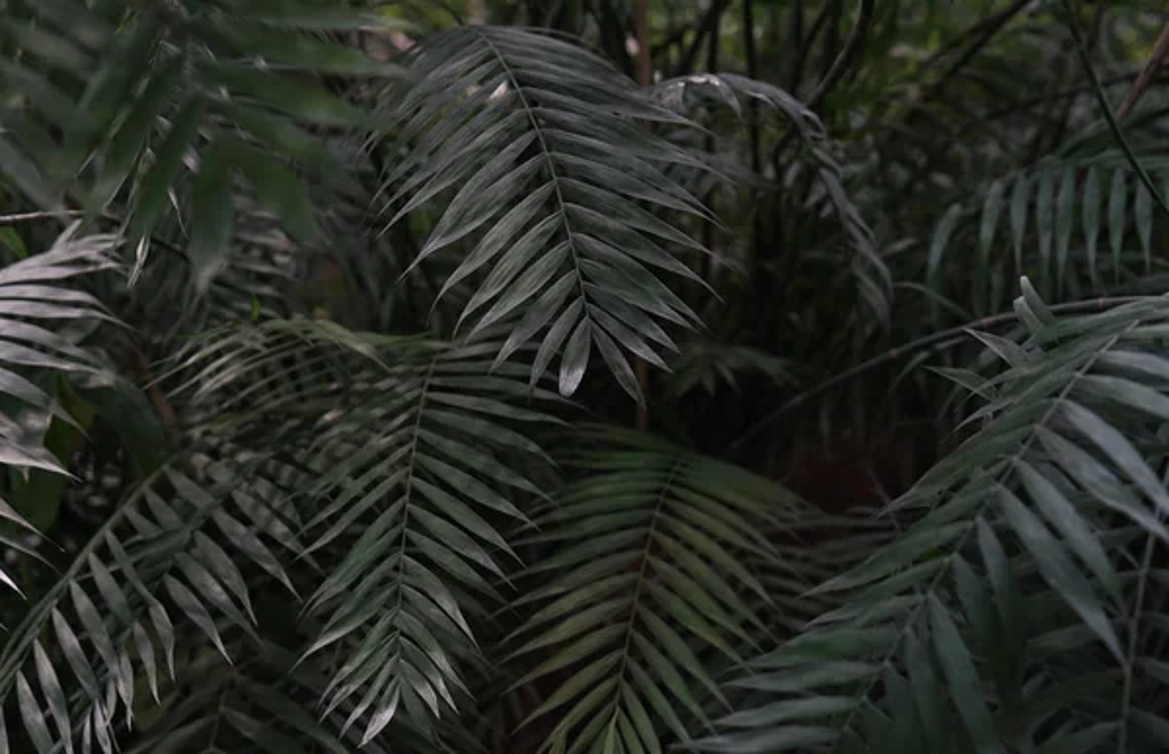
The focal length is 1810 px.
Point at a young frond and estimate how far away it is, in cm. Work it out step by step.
Position in the image: (548, 195)
Opposite edges: (451, 32), (638, 398)
Apparent size = √((638 - 451)² + (398 - 32)²) = 411 px
Physical size ≈ 40.6 cm
Depth = focal length × physical size / apparent size = 1810 × 40.6 / 411 = 178.8 cm
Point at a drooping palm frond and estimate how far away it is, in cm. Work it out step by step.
Position in the image: (388, 499)
Opposite edges: (341, 328), (443, 733)
Apparent size = √((443 - 341)² + (733 - 328)²) = 418 px
Physical size ≈ 44.6 cm
Depth = focal length × physical size / apparent size = 1810 × 44.6 / 418 = 193.1 cm
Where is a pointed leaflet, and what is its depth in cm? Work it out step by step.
Position in the image: (1060, 569)
Opposite edges: (1000, 488), (1123, 657)
Apparent size = √((1123 - 1000)² + (657 - 488)²) = 209 px
Physical size ≈ 16.0 cm
Depth = focal length × physical size / apparent size = 1810 × 16.0 / 209 = 138.6 cm
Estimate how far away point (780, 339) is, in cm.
259.6
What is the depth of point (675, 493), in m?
2.042
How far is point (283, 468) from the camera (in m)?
2.031
